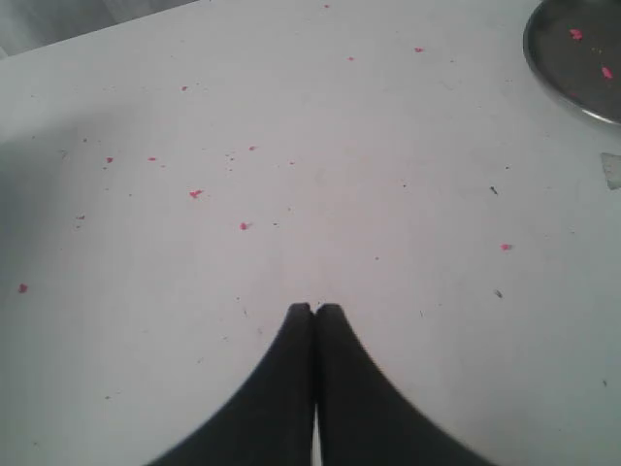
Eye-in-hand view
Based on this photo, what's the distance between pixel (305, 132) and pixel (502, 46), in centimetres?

Approx. 18.3cm.

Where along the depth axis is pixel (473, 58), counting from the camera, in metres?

Approx. 0.406m.

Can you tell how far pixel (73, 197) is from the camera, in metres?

Approx. 0.413m.

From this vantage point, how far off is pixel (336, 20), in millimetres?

Approx. 521mm.

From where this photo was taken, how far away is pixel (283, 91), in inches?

Approx. 17.6in.

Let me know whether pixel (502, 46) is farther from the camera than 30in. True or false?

False.

